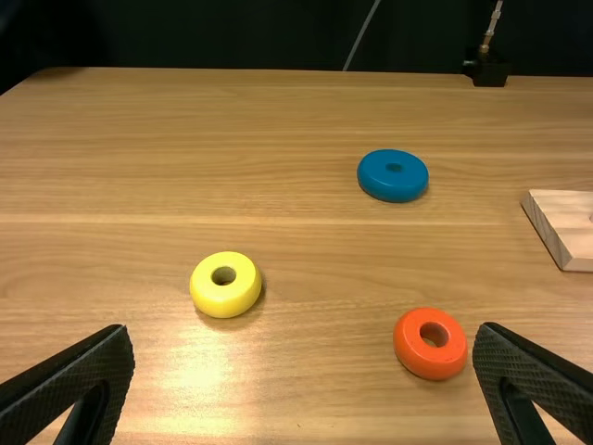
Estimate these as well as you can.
Of the spot at pixel [534, 288] and the spot at pixel [345, 53], the camera is farther from the spot at pixel [345, 53].
The estimated depth of the spot at pixel [383, 250] from the camera is 28.9 cm.
The picture puts the spot at pixel [292, 246] at a depth of 29.1 cm.
The camera sees the spot at pixel [185, 313] at a depth of 24.3 cm.
Going straight from the spot at pixel [185, 313] to the spot at pixel [292, 246] covers 9.5 cm.
